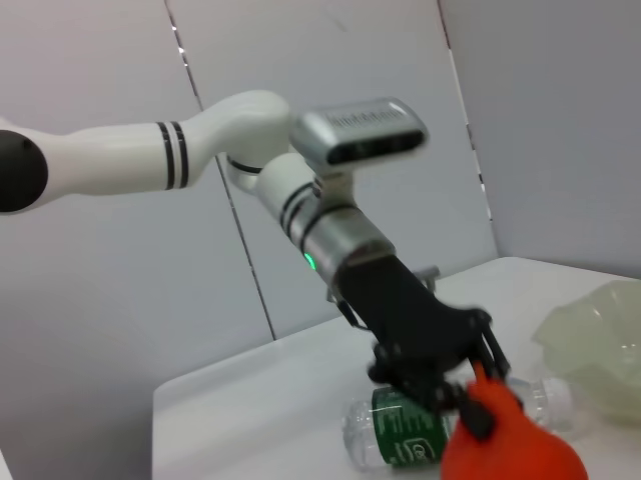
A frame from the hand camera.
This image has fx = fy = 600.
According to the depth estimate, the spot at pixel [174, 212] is 87.2 centimeters from the camera.
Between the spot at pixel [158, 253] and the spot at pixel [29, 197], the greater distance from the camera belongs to the spot at pixel [158, 253].
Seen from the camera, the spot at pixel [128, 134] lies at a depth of 50.0 centimeters.
